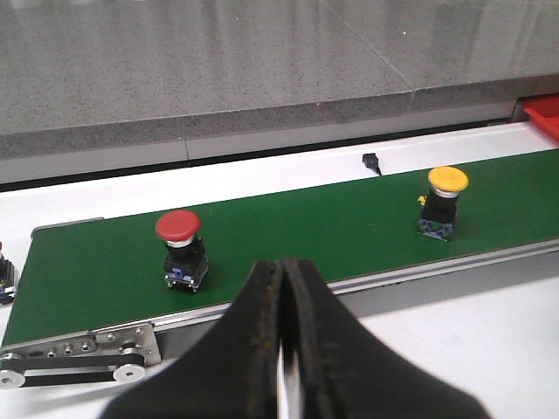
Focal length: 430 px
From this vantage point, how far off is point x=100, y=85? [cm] around 71.1 centimetres
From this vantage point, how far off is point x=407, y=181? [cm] around 54.2 centimetres
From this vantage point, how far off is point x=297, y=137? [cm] around 70.5 centimetres
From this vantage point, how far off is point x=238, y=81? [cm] around 71.8 centimetres
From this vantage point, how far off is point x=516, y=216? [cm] around 48.8 centimetres
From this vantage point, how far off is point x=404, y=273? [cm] around 43.5 centimetres
